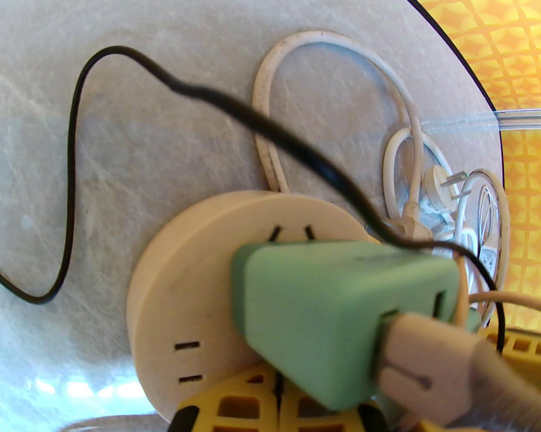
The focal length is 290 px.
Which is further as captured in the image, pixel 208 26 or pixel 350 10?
pixel 350 10

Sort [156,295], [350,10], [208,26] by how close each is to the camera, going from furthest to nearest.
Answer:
[350,10], [208,26], [156,295]

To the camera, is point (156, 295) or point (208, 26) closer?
point (156, 295)

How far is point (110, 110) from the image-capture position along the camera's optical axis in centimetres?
8.5

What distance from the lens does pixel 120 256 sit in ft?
0.29

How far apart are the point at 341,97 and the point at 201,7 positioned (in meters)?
0.09

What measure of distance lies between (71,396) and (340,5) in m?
0.26

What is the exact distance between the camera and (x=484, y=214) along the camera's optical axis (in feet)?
1.04

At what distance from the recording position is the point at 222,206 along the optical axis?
0.275ft

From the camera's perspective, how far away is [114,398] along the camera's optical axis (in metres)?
0.09

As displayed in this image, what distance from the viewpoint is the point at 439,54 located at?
0.24 meters

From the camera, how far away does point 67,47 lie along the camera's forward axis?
71 mm

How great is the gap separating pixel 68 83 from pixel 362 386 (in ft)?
0.41

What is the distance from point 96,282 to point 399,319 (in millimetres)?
93

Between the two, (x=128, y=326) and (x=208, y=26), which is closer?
(x=128, y=326)

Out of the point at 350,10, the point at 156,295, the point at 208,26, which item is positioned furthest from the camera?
the point at 350,10

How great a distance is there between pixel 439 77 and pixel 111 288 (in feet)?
1.05

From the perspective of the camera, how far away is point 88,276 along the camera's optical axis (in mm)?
83

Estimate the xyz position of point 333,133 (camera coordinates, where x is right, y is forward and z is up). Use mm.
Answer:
(33, 143, 43)

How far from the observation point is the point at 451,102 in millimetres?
244

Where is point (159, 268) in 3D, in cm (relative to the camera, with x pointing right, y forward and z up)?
(-3.0, 7.2, -1.4)

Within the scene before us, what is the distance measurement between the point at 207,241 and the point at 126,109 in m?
0.06

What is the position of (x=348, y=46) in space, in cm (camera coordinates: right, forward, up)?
(4.7, 14.5, 10.2)
